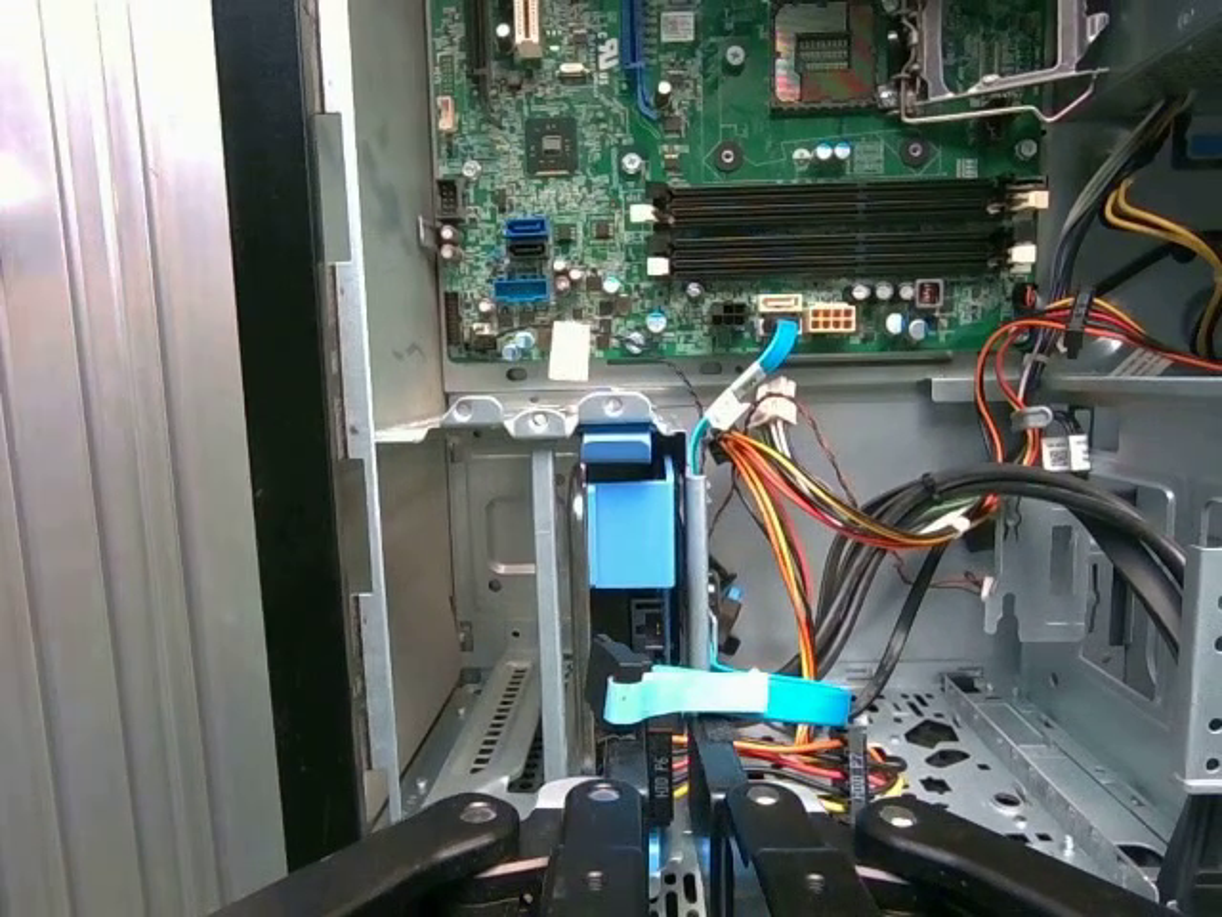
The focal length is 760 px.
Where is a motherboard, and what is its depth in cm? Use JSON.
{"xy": [676, 176], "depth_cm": 31.1}
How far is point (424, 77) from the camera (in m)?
0.31
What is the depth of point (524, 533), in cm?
34.8
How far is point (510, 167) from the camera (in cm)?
31.3
